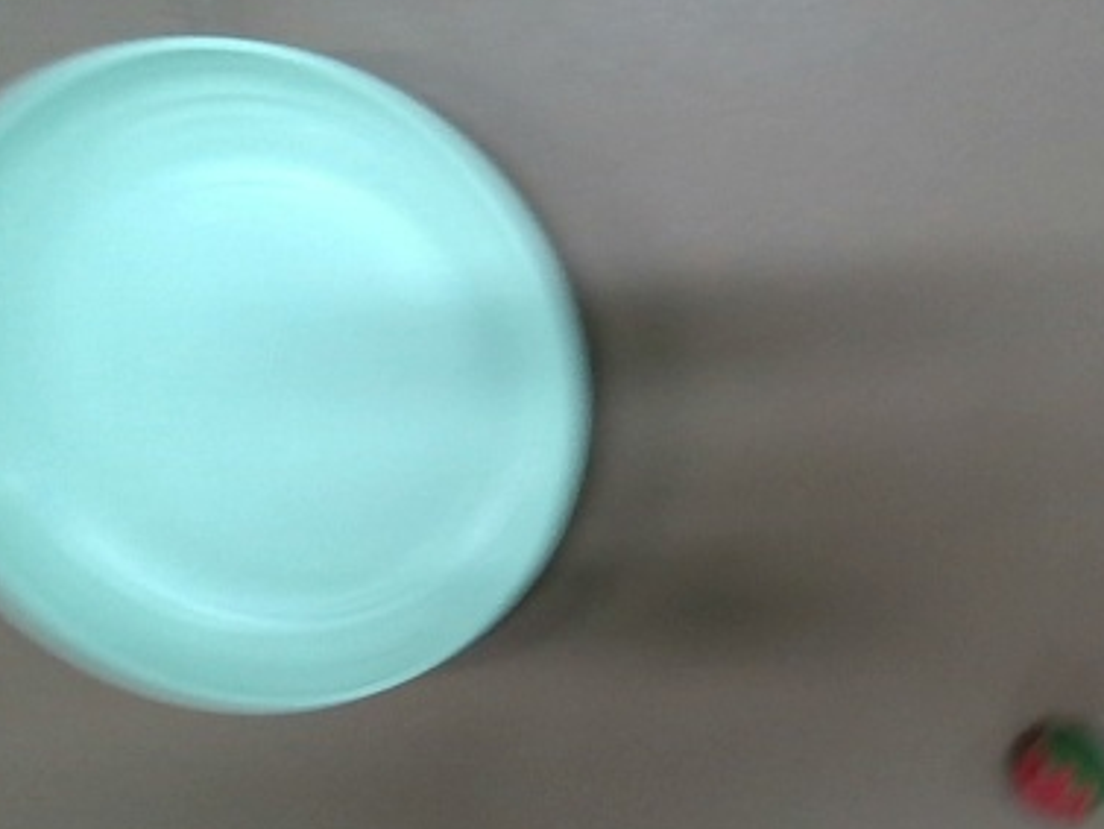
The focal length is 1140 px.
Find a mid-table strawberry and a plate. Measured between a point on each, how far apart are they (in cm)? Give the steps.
Mid-table strawberry: pixel (1061, 771), depth ≈ 37.6 cm
Plate: pixel (238, 367), depth ≈ 34.3 cm
Difference across the image ≈ 29.2 cm
Depth difference = 37.6 - 34.3 = 3.3 cm
Straight-line distance = √(difference across the image² + depth difference²) = √(29.2² + 3.3²) = 29.4 cm
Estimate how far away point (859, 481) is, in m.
0.361
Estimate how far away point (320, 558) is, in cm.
35.9
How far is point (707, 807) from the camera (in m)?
0.394
